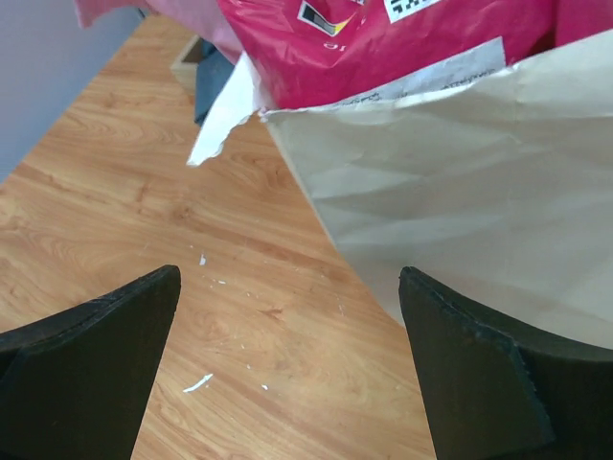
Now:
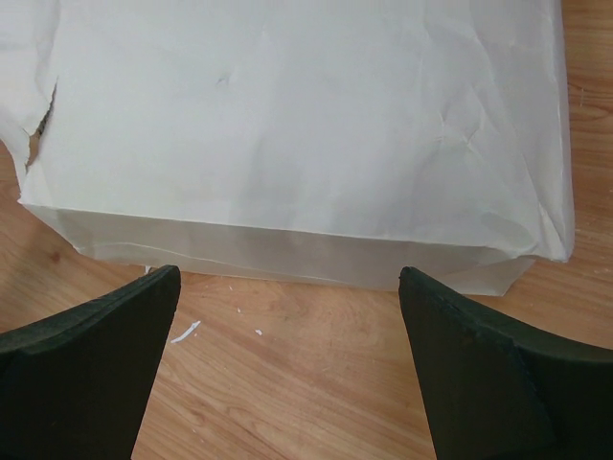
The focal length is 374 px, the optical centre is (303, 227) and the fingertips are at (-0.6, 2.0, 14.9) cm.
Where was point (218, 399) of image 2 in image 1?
[223, 446]
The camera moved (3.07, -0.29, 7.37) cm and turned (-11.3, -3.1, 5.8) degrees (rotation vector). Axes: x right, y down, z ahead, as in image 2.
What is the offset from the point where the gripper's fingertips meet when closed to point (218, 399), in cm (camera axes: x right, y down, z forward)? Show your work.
Match in image 1: (223, 446)
Lens distortion: small
Without the rotation = (223, 446) rotated by (11.3, 3.1, -5.8) degrees = (267, 360)
Disparity in x = 267 - 218 = 49 px
Pixels from centre = 267 - 303 = -36 px
Depth = (focal length * move right - pixels from centre * move ahead) / disparity = (374 * 3.07 - (-36) * 7.37) / 49 = (1148.18 - (-265.32)) / 49 = 1413.5 / 49 = 28.8 cm
Right of the camera = (x - centre x) * depth / focal length = (218 - 303) * 28.8 / 374 = -6.5 cm
Down from the camera = (y - centre y) * depth / focal length = (399 - 227) * 28.8 / 374 = 13.2 cm
From the fingertips = (right, down, depth) - fingertips = (-6.5, 13.2, 28.8) - (-0.6, 2.0, 14.9) = (-5.9, 11.2, 13.9) cm
Would closing now pinch that exact spot? no
